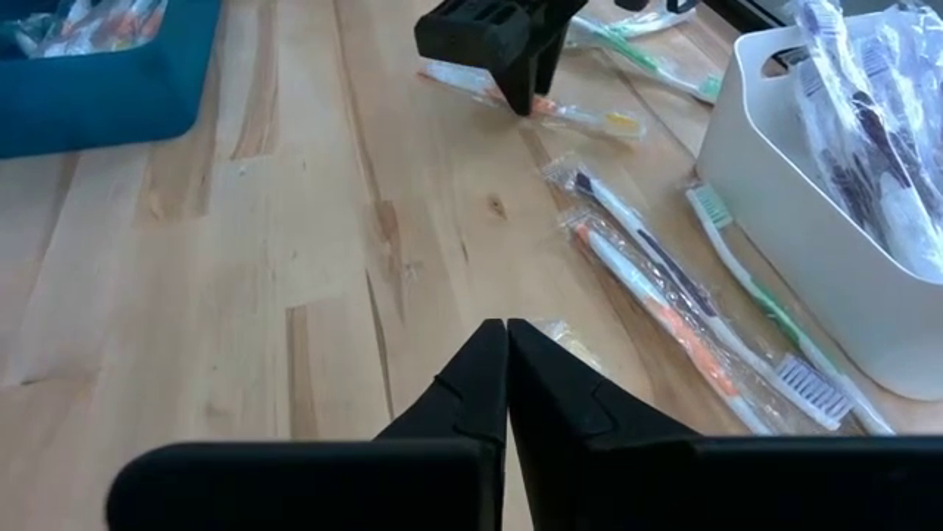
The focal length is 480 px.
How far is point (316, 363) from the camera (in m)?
0.23
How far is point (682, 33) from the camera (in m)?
0.42
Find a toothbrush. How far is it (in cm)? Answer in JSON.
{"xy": [712, 213], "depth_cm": 27.5}
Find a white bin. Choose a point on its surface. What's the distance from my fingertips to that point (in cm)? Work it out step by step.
Where the fingertips would meet: at (515, 343), depth ≈ 10.9 cm
White bin: at (875, 307), depth ≈ 20.8 cm
Forward = object depth − fingertip depth = 20.8 − 10.9 = 9.9 cm
Right of the fingertips ≈ 16.8 cm
Down from the fingertips ≈ 0.2 cm
Distance = √(forward² + right² + down²) = √(9.9² + 16.8² + 0.2²) = 19.5 cm
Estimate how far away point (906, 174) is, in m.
0.22
